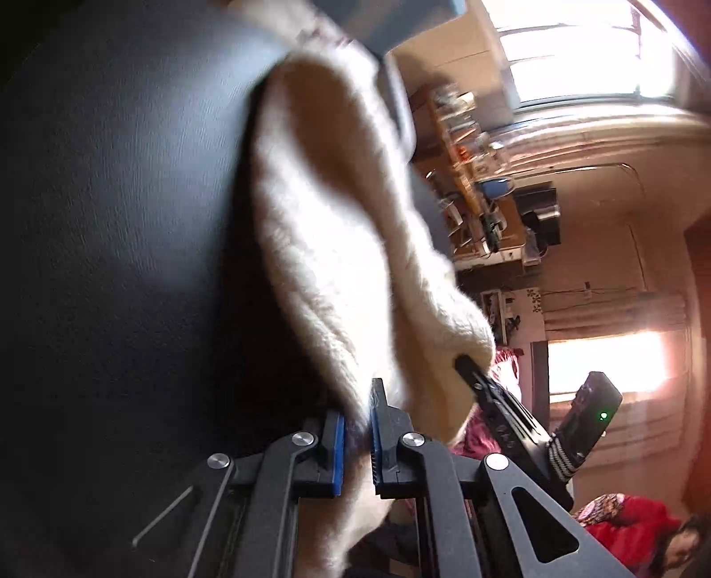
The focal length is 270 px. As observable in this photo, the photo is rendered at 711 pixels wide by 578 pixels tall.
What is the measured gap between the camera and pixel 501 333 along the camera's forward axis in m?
2.287

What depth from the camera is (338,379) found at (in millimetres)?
113

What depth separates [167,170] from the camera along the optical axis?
118 millimetres

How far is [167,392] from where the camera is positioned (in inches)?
4.36

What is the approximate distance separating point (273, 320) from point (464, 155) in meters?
1.255

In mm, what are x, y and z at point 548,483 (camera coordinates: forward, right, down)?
(139, 149, 134)

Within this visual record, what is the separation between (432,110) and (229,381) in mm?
1216

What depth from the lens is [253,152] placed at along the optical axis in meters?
0.162

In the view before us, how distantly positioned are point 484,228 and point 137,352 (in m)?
1.734

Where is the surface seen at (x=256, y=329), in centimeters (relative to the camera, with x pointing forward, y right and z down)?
(16.3, -6.1, 1.2)

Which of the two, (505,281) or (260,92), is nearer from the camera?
(260,92)

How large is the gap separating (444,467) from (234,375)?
0.124 meters

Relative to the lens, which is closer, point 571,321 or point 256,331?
point 256,331

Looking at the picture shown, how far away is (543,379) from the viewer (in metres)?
2.146

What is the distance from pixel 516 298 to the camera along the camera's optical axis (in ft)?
7.648

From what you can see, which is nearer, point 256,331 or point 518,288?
point 256,331

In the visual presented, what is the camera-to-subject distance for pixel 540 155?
1.073m

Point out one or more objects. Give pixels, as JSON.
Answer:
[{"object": "dark round table", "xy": [116, 213]}]
